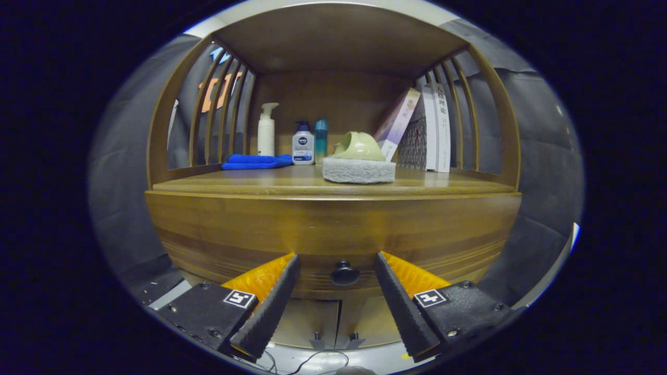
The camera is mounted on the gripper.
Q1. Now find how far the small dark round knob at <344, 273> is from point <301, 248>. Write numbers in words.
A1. five centimetres

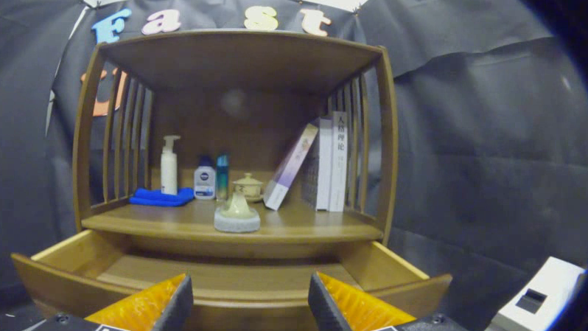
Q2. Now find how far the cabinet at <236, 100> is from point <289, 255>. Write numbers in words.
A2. fifty-one centimetres

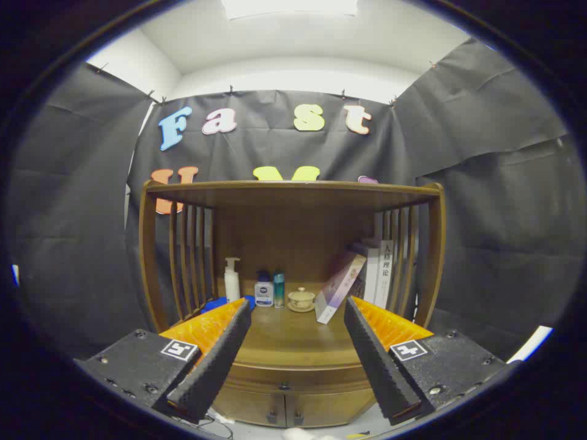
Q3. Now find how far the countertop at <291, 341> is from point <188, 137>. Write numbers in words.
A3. one hundred twenty-eight centimetres

